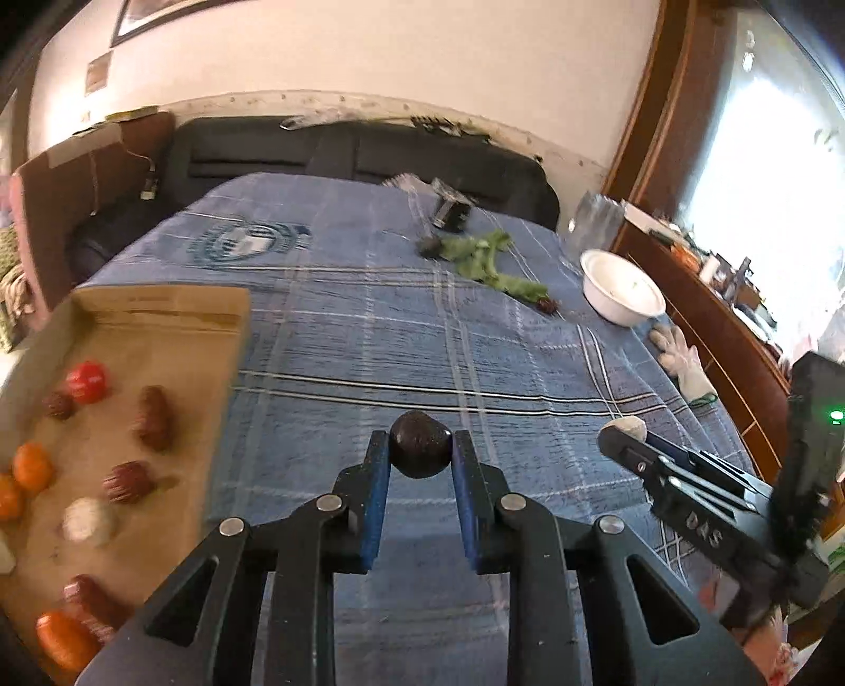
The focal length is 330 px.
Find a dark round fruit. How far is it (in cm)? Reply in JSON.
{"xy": [420, 445], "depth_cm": 11.3}
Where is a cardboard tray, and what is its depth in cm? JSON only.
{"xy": [175, 338], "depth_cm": 20.3}
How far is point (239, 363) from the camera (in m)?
0.212
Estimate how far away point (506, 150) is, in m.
1.164
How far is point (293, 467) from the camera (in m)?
0.170
